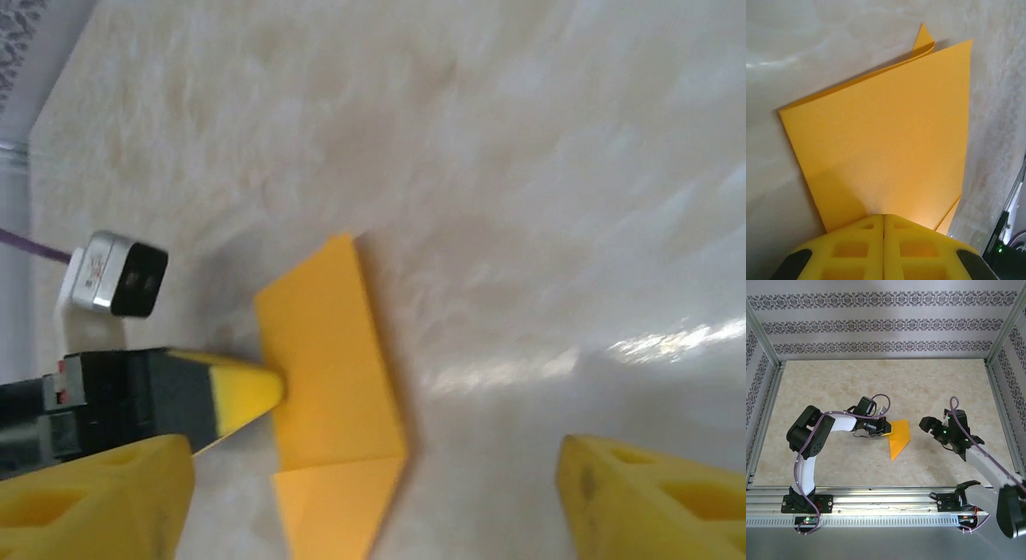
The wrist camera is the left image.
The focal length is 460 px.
how much do we shift the wrist sideways to center the fingers on the paper at x=333, y=350
No need to be exact.
-> left by 2 cm
How far ahead of the fingertips is the paper at x=333, y=350, measured along the gripper's pointing direction?
A: 6 cm B: 12 cm C: 8 cm D: 17 cm
-> B: 12 cm
